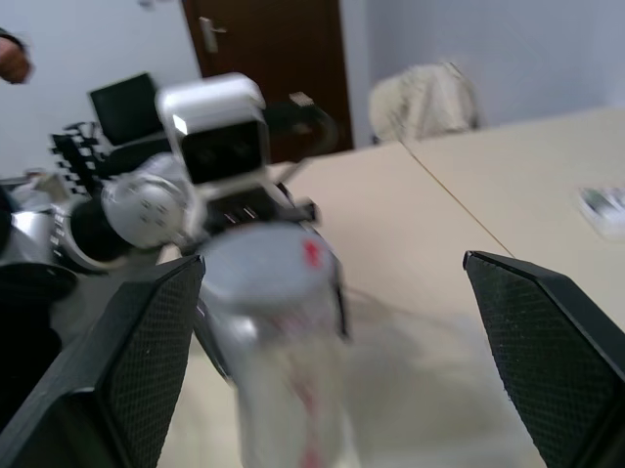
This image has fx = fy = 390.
[request] How far into the scene is the spot at [562, 379], counting from the camera, in inches? Leave out the unit.
[reply] 2.6
[request] Depth to the spot at [277, 276], please. Give it in inches. Leave out the unit.
[reply] 4.9
[request] Judging from the image, how far is the spot at [119, 243] from the spot at [562, 379], in inches? Leave out the unit.
[reply] 11.6
[request] What's the range from the camera to the spot at [119, 243], in inches? Leave out the unit.
[reply] 11.5
